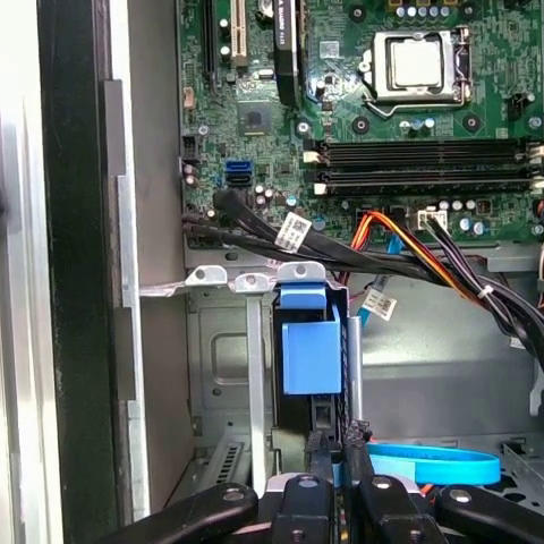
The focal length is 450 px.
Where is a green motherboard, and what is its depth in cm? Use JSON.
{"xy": [236, 119], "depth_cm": 29.8}
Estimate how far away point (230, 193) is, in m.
0.253
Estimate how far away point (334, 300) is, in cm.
17.4
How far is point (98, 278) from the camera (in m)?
0.144
